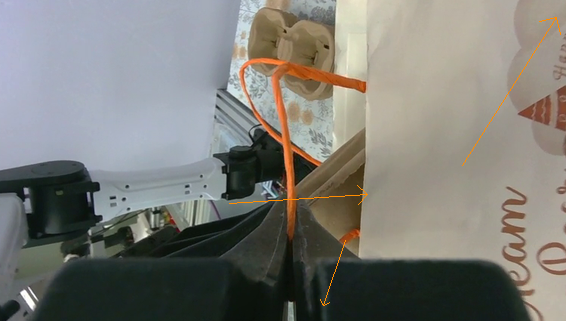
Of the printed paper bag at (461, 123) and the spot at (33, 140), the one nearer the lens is the printed paper bag at (461, 123).
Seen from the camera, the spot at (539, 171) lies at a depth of 0.139 m.
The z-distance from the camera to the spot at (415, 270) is 0.033 m.
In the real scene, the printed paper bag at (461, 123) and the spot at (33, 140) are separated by 0.783 m, point to point.
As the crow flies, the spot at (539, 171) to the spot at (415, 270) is 0.147 m.
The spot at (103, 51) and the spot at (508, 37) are 0.713 m apart.
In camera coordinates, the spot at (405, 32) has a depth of 0.153 m.
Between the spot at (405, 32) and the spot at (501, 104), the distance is 0.054 m.
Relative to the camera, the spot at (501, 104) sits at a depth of 0.142 m.
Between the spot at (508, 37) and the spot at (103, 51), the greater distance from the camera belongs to the spot at (103, 51).
